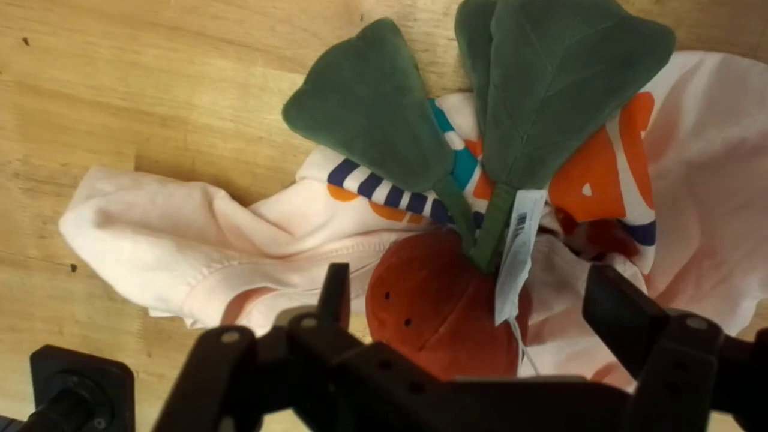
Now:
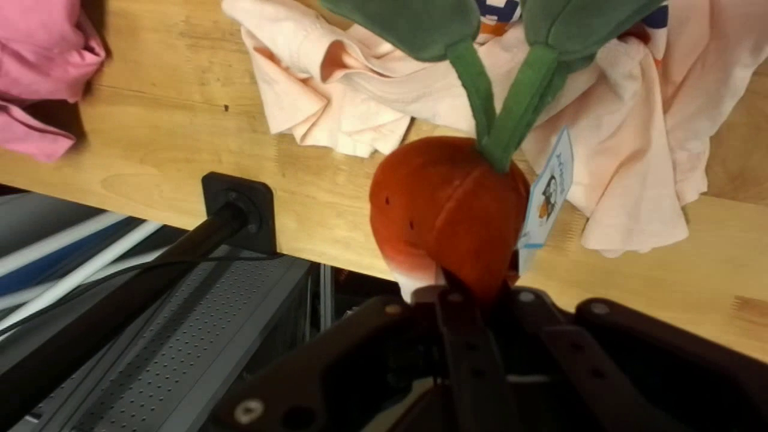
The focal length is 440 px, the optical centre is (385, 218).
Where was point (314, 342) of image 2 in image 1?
on the gripper
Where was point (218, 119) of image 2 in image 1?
[60, 281]
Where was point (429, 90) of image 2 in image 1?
hidden
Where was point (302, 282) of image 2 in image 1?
hidden
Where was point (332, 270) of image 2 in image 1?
hidden
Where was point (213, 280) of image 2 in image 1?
hidden
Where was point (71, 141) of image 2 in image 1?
out of view
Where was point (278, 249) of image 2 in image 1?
out of view
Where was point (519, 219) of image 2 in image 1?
moved
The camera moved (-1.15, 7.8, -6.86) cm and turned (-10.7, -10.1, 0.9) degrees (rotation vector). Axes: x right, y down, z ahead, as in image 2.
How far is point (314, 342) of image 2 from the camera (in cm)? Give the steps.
Match in image 1: it moves with the camera, so can't triangulate
Depth ≈ 10.4 cm
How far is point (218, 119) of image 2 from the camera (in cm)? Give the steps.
Match in image 1: (60, 281)
Lens distortion: small
Corrected for the turn = (60, 281) rotated by (10.7, 10.1, -0.9) degrees = (170, 200)
Shift in y = 200 − 119 = 81 px
Pixels from centre = 200 − 218 = -18 px
Depth = (focal length × move down − pixels from centre × move ahead) ÷ shift = (440 × 7.8 − (-18) × (-6.86)) ÷ 81 = (3432 − 123.48) ÷ 81 = 3308.52 ÷ 81 = 40.8 cm
